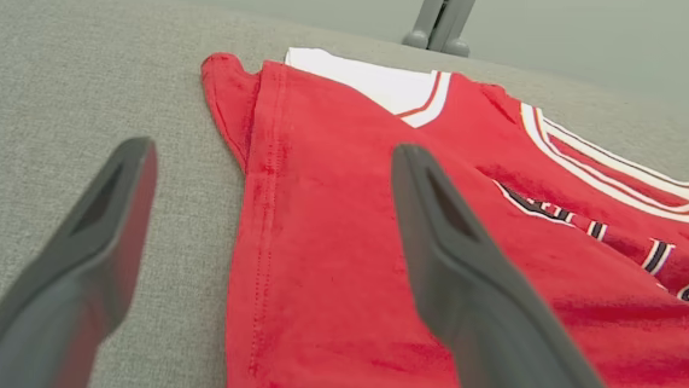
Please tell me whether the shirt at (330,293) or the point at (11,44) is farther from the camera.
The point at (11,44).
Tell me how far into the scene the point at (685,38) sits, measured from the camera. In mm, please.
996 mm.
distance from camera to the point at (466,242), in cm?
8.6 cm.
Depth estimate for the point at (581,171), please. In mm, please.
432 mm.
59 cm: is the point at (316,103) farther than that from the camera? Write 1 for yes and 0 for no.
0
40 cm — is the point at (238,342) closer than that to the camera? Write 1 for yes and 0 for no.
1
